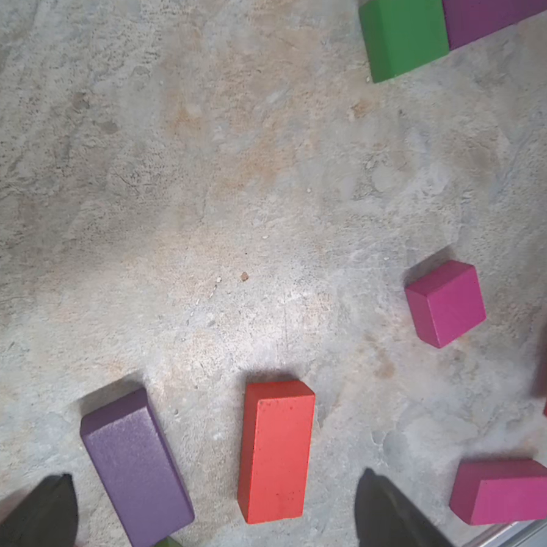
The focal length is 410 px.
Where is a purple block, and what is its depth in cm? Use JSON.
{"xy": [122, 437], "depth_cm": 16.4}
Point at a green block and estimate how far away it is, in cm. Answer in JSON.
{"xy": [403, 20], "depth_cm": 16.3}
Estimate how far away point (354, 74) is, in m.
0.177
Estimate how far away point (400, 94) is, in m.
0.184
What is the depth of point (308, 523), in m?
0.215
